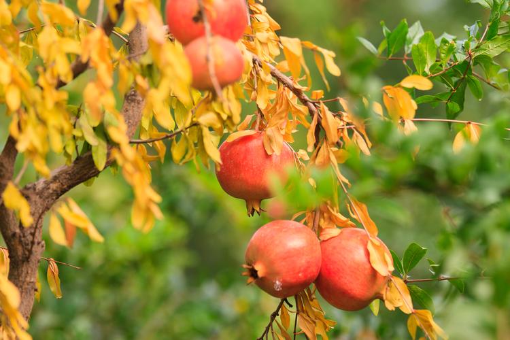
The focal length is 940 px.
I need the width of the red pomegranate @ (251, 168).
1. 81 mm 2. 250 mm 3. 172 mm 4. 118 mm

1

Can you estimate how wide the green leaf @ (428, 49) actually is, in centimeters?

1.9 cm

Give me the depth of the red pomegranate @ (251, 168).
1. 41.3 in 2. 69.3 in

1

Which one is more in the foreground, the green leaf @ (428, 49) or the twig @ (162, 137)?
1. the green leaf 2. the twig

2

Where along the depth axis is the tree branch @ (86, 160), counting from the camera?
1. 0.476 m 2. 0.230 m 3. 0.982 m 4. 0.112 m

3

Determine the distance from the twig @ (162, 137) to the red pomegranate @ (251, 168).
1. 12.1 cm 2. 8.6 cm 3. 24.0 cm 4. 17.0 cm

1

